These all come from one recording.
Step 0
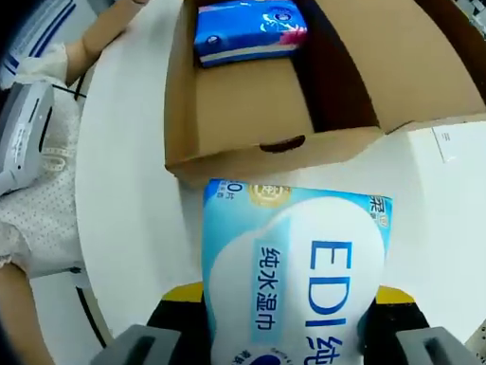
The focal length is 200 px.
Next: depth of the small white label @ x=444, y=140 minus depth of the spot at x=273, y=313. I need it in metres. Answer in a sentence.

The extra depth of the small white label @ x=444, y=140 over the spot at x=273, y=313 is 0.13 metres.

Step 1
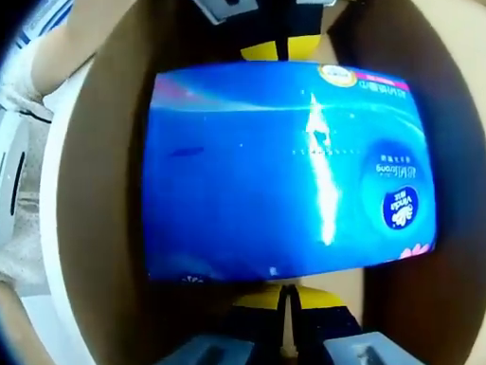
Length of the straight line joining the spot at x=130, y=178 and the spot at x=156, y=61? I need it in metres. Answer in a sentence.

The straight-line distance between the spot at x=130, y=178 and the spot at x=156, y=61 is 0.07 metres.

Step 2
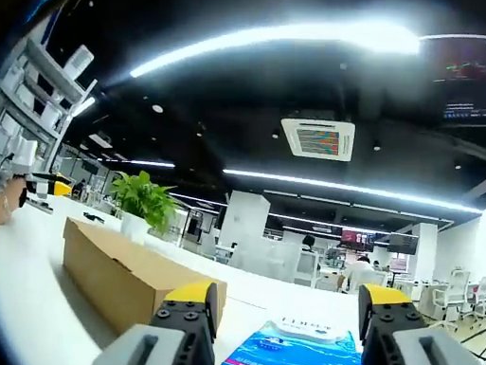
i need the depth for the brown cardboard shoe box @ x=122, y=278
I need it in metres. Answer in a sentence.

The brown cardboard shoe box @ x=122, y=278 is at a depth of 0.16 metres.

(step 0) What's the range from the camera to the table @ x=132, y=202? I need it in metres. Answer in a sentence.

The table @ x=132, y=202 has a depth from the camera of 0.22 metres.

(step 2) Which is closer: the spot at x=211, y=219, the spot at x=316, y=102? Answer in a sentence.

Out of the spot at x=211, y=219 and the spot at x=316, y=102, closest to the camera is the spot at x=316, y=102.

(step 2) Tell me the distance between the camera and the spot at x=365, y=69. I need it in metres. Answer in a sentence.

The distance from the camera to the spot at x=365, y=69 comes out to 1.53 metres.

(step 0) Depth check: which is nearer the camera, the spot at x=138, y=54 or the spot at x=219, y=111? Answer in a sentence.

Of the spot at x=138, y=54 and the spot at x=219, y=111, nearest the camera position is the spot at x=219, y=111.

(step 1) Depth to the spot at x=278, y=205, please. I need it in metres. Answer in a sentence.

Relative to the camera, the spot at x=278, y=205 sits at a depth of 0.07 metres.

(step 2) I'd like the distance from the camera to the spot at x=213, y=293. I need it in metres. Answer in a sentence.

The camera is separated from the spot at x=213, y=293 by 0.10 metres.

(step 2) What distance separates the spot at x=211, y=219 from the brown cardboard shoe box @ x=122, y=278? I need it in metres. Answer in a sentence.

The brown cardboard shoe box @ x=122, y=278 lies at a distance from the spot at x=211, y=219 of about 4.88 metres.

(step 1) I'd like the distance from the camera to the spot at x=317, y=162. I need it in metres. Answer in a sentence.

Measured from the camera, the spot at x=317, y=162 is 0.07 metres away.

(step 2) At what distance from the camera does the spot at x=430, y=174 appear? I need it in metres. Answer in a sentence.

The distance from the camera to the spot at x=430, y=174 comes out to 2.28 metres.

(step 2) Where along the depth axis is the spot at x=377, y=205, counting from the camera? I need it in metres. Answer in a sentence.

Relative to the camera, the spot at x=377, y=205 sits at a depth of 3.87 metres.

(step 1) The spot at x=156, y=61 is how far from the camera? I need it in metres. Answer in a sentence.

In camera coordinates, the spot at x=156, y=61 has a depth of 0.10 metres.

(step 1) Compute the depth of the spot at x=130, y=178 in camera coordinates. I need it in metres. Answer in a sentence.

Measured from the camera, the spot at x=130, y=178 is 0.08 metres away.

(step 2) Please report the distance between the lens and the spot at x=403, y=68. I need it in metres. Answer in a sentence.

In camera coordinates, the spot at x=403, y=68 has a depth of 1.28 metres.

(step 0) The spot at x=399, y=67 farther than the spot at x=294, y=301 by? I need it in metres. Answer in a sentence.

The spot at x=399, y=67 is more remote from the camera than the spot at x=294, y=301 by 0.05 metres.

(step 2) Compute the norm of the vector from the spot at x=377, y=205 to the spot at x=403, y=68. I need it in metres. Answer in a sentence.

The estimated distance from the spot at x=403, y=68 to the spot at x=377, y=205 is 3.51 metres.

